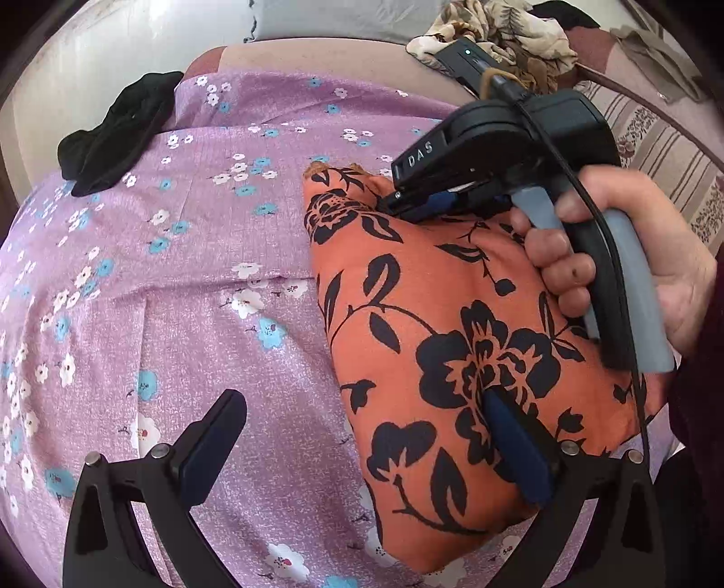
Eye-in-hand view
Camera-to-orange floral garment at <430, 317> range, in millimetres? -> around 100mm
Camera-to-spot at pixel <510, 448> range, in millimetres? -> around 74mm
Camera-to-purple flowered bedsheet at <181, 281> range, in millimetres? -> around 172mm
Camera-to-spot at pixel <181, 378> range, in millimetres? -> around 133mm
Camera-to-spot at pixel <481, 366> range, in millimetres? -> around 103mm
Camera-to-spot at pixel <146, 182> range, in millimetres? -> around 272mm
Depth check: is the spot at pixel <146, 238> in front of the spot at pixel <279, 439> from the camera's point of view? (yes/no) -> no
